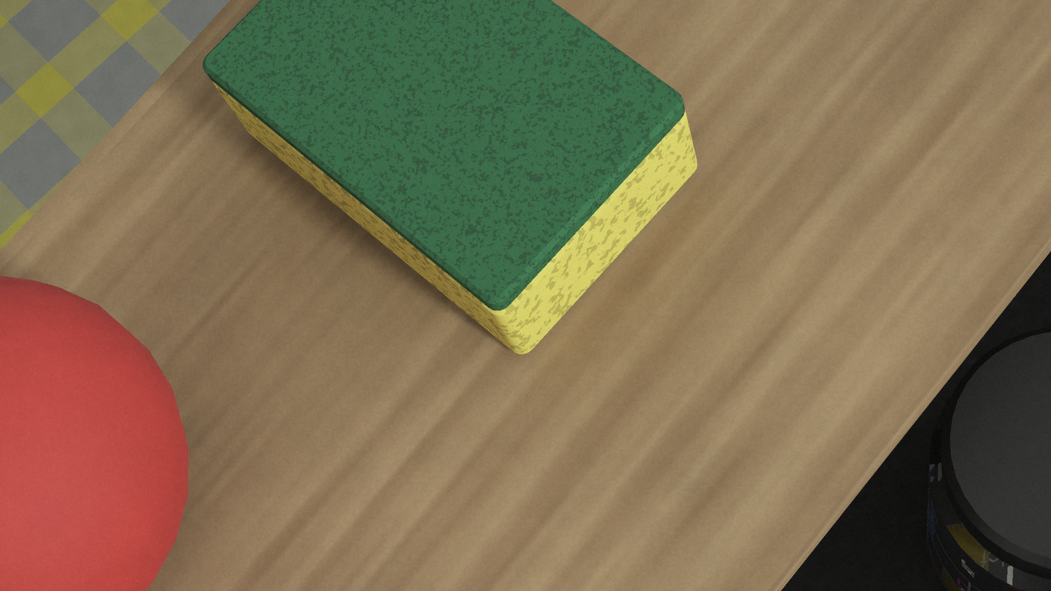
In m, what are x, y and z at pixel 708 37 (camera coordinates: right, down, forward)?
(0.044, -0.062, 0.460)

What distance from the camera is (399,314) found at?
0.448m

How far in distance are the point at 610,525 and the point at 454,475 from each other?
3.7cm

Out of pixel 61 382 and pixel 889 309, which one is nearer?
pixel 61 382

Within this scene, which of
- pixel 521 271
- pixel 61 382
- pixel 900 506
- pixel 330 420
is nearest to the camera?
pixel 61 382

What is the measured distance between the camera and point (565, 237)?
0.412 metres

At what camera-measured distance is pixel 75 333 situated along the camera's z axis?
391mm

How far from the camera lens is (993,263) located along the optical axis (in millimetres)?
427

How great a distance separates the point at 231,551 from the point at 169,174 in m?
0.098

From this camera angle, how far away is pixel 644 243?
0.444 meters

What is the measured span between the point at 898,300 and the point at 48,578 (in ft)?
0.626

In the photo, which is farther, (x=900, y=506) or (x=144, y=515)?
(x=900, y=506)

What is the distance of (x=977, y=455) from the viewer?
0.466m

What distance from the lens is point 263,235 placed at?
1.516 ft

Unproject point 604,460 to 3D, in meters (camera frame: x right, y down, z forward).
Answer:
(0.018, 0.037, 0.426)

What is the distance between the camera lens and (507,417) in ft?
1.424

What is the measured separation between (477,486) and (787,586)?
0.163m

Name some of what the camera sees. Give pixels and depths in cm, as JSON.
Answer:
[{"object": "sponge", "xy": [465, 139], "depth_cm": 42.2}]
